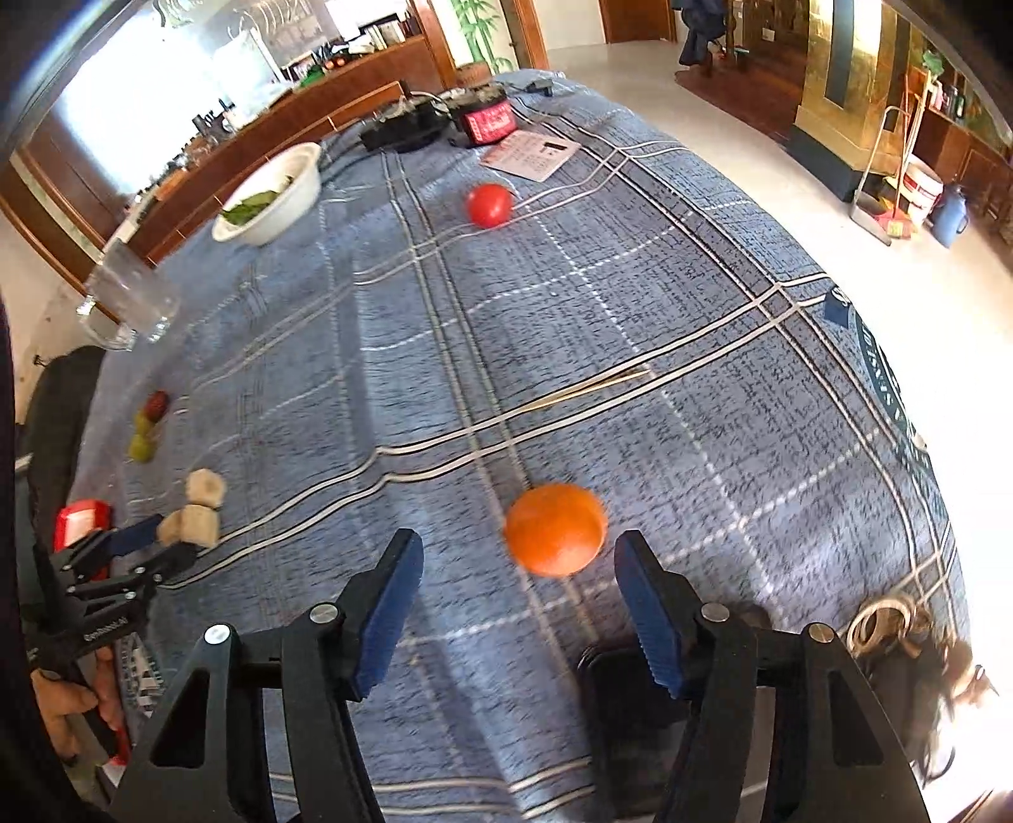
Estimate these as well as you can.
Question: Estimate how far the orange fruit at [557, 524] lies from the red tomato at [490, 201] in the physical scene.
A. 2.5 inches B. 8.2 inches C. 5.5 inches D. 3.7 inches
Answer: B

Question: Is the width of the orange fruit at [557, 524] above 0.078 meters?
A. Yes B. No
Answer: B

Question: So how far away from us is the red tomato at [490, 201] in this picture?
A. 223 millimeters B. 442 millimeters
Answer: A

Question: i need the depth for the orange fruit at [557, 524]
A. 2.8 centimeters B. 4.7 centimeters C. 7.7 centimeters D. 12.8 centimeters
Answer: D

